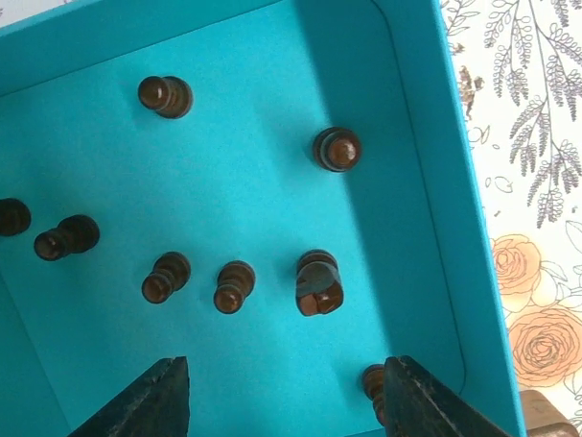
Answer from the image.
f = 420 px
Sideways, where's the pawn at (237, 276) compared to the fingertips? Roughly is fine. Use a full sentence. Answer: In the left-right direction, the pawn at (237, 276) is displaced from the claw by 2 centimetres to the left.
Is the teal tray at (19, 335) rightward of where the gripper currently is? (yes/no) Answer: no
How far forward must the end effector still travel before its fingertips draw level with the pawn at (237, 276)? Roughly is fine. Use a full sentence. Answer: The axial distance from the jaws to the pawn at (237, 276) is 7 centimetres.
Please estimate how far the teal tray at (19, 335) lies ahead of the gripper tips along its pointing axis. Roughly is fine. Use a full sentence. Answer: In the pointing direction, the distance still to close between the jaws and the teal tray at (19, 335) is 7 centimetres.
